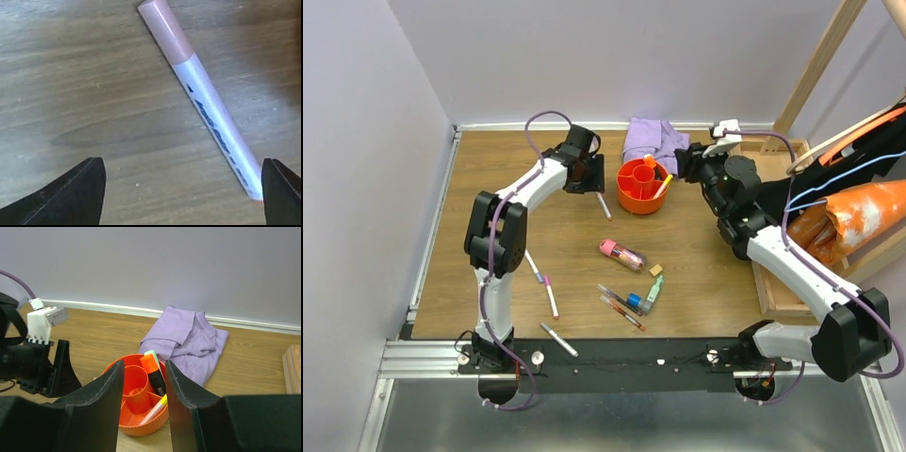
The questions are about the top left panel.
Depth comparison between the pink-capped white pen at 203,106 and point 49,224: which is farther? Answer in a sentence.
The pink-capped white pen at 203,106 is farther.
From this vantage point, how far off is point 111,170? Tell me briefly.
Estimated at 21.3 centimetres.
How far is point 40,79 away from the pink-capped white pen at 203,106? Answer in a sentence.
The distance is about 7.5 centimetres.
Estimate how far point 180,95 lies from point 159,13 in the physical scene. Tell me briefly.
About 4.2 centimetres apart.
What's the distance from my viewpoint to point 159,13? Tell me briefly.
18.3 centimetres, roughly.
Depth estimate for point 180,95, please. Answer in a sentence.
It's roughly 20.6 centimetres from the lens.
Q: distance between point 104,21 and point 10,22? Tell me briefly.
Around 3.9 centimetres.
